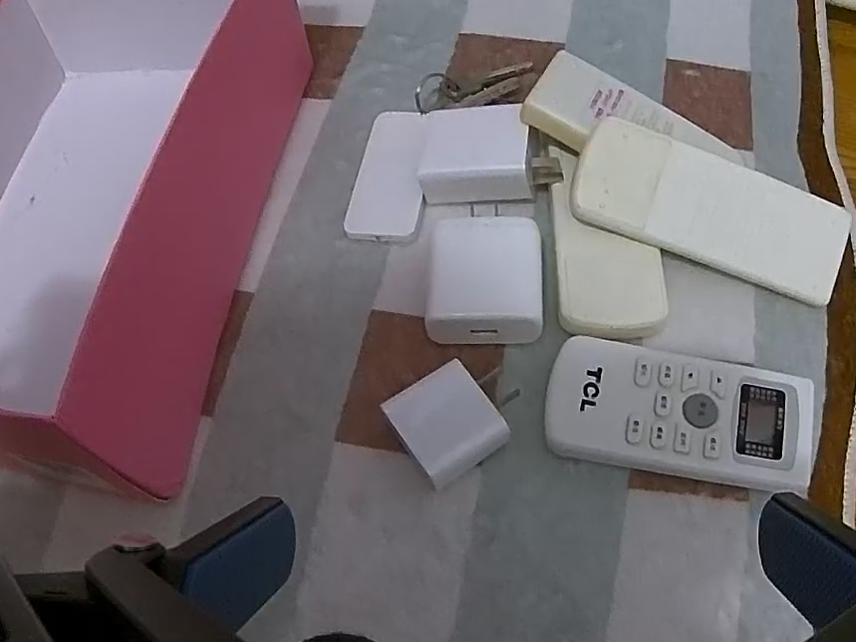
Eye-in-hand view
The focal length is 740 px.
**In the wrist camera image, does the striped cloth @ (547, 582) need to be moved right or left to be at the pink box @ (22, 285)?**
left

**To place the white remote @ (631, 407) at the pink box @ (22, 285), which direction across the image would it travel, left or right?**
left

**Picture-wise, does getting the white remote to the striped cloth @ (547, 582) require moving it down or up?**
down

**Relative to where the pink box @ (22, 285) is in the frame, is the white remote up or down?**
down

